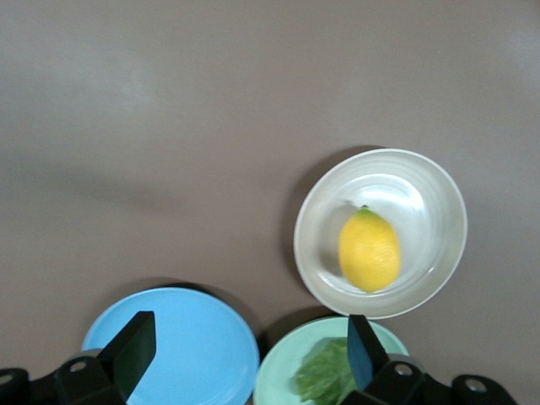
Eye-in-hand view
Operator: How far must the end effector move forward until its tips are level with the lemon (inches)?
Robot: 6.5
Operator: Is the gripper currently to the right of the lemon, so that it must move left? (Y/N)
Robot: N.
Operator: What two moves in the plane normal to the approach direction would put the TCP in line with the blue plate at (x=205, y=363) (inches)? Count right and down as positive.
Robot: [-2.8, +5.8]
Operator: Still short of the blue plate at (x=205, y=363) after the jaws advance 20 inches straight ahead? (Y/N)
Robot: N.
